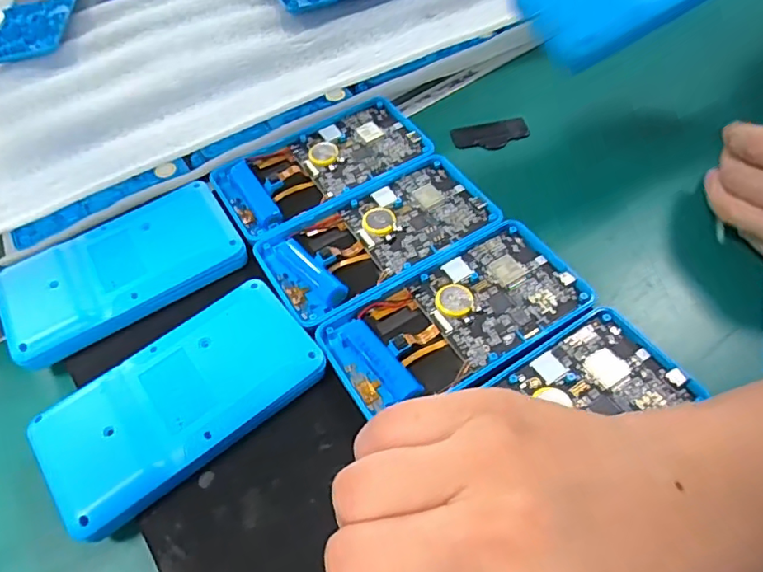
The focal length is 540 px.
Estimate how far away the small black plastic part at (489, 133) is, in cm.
39.5
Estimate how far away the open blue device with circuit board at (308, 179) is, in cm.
35.8
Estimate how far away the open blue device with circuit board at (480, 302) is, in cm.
28.7
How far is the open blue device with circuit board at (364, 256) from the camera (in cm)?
32.2
